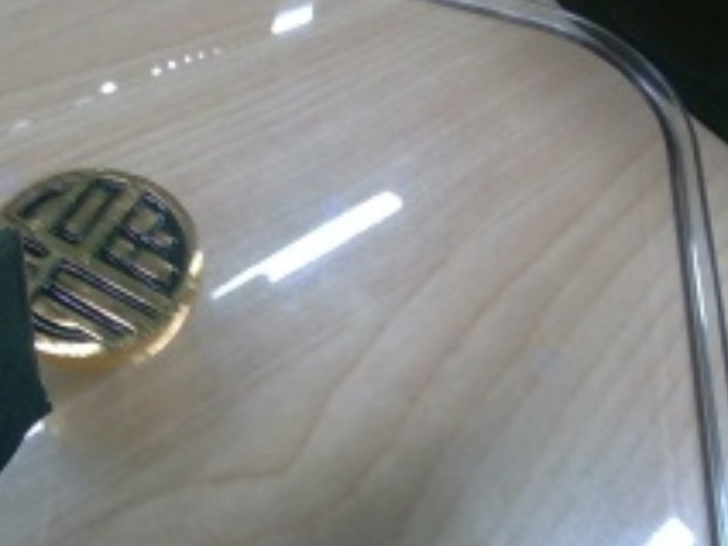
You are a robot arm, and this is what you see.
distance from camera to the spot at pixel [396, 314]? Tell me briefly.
About 0.156 m from the camera.

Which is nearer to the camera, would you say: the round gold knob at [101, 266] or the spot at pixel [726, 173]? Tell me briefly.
The round gold knob at [101, 266], I think.

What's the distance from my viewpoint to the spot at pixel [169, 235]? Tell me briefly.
Depth: 0.115 m.

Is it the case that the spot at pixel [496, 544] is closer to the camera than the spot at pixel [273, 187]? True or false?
true

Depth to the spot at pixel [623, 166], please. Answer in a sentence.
I'd say 0.191 m.

